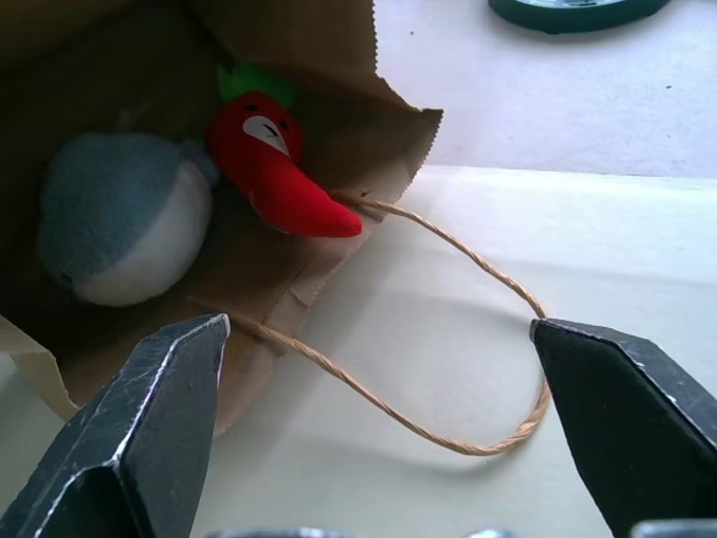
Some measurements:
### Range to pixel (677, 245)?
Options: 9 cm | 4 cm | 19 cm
19 cm

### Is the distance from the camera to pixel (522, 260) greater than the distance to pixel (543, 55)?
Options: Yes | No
No

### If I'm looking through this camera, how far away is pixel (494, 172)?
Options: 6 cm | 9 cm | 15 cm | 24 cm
24 cm

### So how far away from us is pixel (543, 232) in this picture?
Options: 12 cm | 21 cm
21 cm

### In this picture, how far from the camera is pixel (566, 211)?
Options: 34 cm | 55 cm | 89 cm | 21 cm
21 cm

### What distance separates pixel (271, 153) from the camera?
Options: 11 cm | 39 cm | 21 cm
21 cm

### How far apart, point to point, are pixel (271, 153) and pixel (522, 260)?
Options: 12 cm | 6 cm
12 cm

